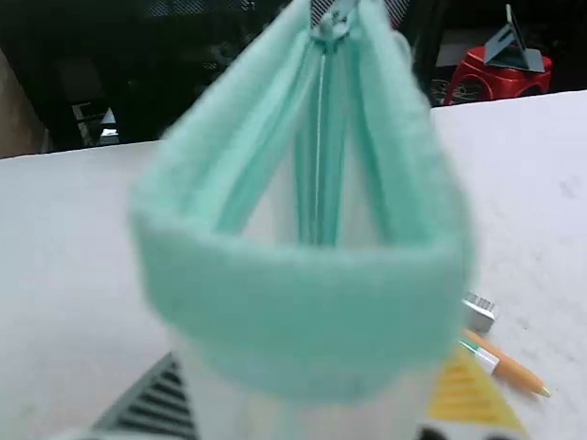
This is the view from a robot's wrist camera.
is the point at (489,373) further away than 0.6 meters from cam
Write 1 for yes and 0 for no.
0
is the point at (95,307) further away than 0.2 meters from cam
Write 1 for yes and 0 for no.
1
is the point at (65,360) further away than 0.2 meters from cam
Write 1 for yes and 0 for no.
1
is the point at (23,192) further away than 0.6 meters from cam
Write 1 for yes and 0 for no.
0
is the point at (18,26) further away than 2 meters from cam
Write 1 for yes and 0 for no.
0
is the point at (566,62) further away than 3 meters from cam
Write 1 for yes and 0 for no.
0
Quick one: depth of the point at (51,230)? Report lengths in meters.
about 0.350 meters
